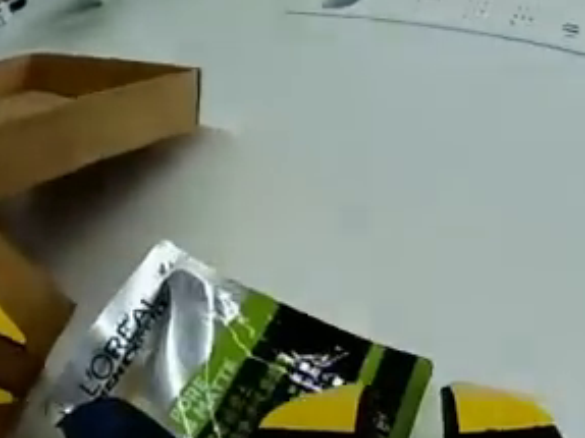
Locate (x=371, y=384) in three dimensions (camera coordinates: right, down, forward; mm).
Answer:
(28, 65, 157)

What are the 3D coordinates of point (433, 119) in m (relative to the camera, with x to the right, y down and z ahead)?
(0.082, -0.059, 0.239)

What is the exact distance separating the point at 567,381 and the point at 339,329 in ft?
0.32

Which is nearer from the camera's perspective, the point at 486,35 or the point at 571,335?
the point at 571,335

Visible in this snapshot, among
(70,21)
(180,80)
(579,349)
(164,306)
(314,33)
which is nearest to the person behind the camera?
(579,349)

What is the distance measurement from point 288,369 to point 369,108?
0.17 m

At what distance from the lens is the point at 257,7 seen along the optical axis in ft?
1.33

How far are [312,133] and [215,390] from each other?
0.16 meters

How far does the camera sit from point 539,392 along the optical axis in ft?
0.45

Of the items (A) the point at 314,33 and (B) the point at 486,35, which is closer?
(B) the point at 486,35

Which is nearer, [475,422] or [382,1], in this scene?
[475,422]

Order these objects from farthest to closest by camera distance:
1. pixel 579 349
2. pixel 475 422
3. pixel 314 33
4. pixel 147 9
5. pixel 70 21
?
1. pixel 70 21
2. pixel 147 9
3. pixel 314 33
4. pixel 579 349
5. pixel 475 422

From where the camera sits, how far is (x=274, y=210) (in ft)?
0.75

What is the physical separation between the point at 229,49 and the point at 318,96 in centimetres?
12.8

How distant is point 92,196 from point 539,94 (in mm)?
309

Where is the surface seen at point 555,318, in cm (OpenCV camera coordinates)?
(10.6, 4.4, 15.1)

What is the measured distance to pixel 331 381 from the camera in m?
0.16

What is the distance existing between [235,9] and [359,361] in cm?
38.9

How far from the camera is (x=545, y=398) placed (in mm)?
134

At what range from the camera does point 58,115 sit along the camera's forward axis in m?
0.18

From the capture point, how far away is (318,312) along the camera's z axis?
0.612 ft

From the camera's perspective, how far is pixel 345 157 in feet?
0.78

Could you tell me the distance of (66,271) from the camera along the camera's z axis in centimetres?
24.8
